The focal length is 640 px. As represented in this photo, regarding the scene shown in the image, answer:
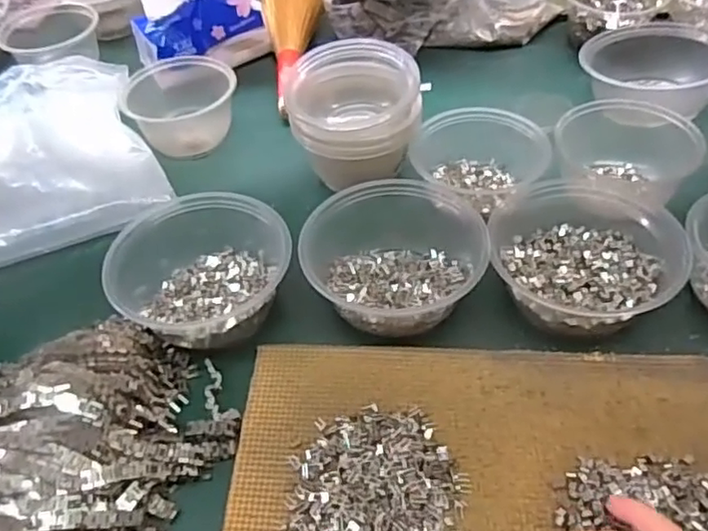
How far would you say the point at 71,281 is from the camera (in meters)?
0.547

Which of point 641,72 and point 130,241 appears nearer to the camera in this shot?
point 130,241

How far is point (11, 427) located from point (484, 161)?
0.438 meters

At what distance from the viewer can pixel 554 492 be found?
0.392 meters

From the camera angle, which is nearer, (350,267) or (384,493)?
(384,493)

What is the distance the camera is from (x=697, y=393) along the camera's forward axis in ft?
1.428

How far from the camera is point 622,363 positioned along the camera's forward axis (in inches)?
17.88

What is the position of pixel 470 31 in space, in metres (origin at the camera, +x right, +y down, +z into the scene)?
(0.135, -0.275, 0.752)

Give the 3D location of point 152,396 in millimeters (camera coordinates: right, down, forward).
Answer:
(-137, 89, 435)

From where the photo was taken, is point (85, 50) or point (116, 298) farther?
point (85, 50)

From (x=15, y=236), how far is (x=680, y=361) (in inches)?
21.38

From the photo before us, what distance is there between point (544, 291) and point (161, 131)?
1.304ft

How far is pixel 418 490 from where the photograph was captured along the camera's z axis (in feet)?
1.278

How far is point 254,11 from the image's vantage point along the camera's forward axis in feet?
2.419

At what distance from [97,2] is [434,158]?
1.776 feet

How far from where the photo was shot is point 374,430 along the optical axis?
1.363 feet

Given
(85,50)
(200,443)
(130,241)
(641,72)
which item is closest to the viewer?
(200,443)

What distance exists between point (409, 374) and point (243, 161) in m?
0.326

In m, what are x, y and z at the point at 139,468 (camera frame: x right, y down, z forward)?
(-0.135, 0.126, 0.400)

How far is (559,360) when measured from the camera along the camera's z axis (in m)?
0.456

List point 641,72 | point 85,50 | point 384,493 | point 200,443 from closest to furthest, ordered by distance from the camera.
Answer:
point 384,493, point 200,443, point 641,72, point 85,50

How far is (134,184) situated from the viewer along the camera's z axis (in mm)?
594

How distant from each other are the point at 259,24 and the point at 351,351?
0.453m
